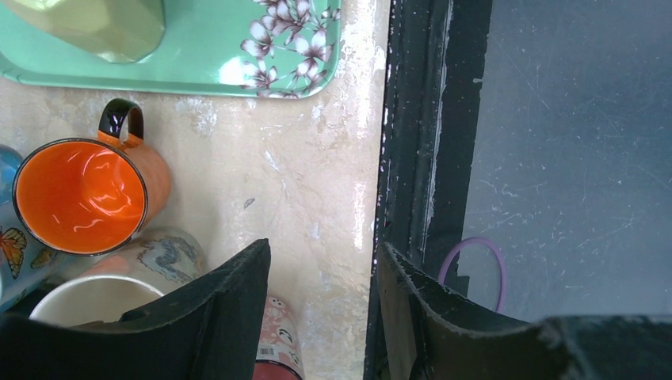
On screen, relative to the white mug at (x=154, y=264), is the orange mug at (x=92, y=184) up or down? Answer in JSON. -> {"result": "up"}
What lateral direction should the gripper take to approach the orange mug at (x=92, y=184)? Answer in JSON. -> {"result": "left"}
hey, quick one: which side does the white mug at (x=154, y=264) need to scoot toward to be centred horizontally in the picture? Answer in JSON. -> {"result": "right"}
